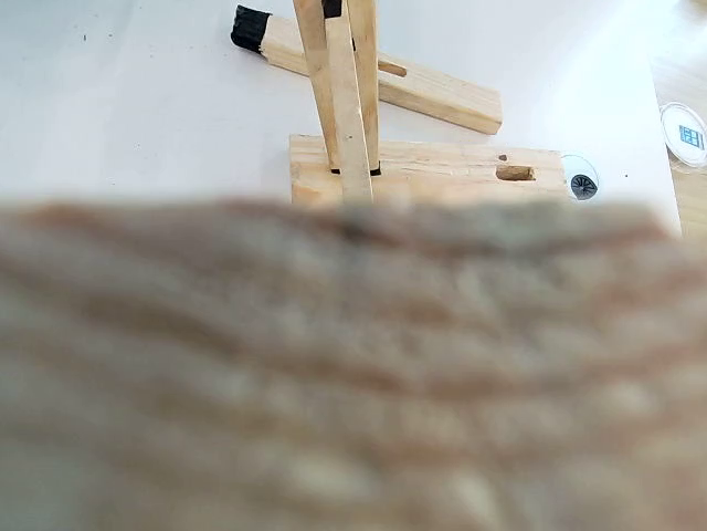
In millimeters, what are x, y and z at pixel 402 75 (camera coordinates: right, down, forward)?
(37, -177, 296)

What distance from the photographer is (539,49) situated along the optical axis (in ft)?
1.13

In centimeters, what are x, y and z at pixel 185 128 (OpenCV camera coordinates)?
(-13.2, -11.1, 25.2)

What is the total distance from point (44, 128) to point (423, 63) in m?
0.30

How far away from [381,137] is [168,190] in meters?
0.17

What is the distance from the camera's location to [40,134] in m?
0.23

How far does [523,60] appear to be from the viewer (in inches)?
13.22

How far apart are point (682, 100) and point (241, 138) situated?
0.50 metres

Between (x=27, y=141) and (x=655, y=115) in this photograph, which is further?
(x=655, y=115)

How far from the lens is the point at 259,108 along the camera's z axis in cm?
26.8

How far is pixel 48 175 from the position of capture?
0.23 meters

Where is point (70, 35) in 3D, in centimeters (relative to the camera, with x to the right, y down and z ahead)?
(-22.3, -18.4, 25.1)

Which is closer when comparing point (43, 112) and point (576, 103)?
point (43, 112)

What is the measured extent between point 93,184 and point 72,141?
0.121 feet

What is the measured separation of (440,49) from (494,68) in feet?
0.18

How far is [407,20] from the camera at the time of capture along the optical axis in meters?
0.32

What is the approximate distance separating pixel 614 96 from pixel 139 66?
0.45 metres

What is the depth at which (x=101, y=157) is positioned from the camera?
236 mm

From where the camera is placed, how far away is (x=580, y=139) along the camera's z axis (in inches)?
12.90

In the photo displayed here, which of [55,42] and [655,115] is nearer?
[55,42]

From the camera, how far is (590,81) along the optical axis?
349mm
